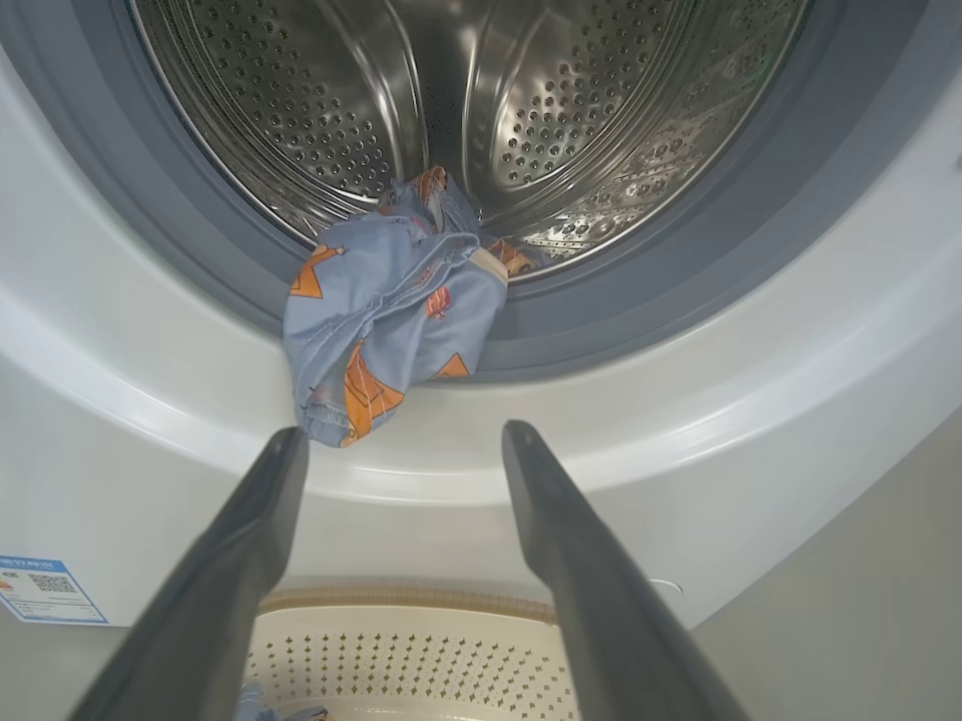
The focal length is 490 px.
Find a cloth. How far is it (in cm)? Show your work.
Pixel: (399, 288)
Edges: (289, 361), (482, 248)
Size in pixels = √((482 - 289)² + (361 - 248)²) = 224 px
Physical size ≈ 10.3 cm
Distance = focal length × physical size / size in pixels = 490 × 10.3 / 224 = 22.5 cm
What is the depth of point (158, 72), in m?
0.224
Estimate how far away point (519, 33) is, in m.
0.464
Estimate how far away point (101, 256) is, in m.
0.196
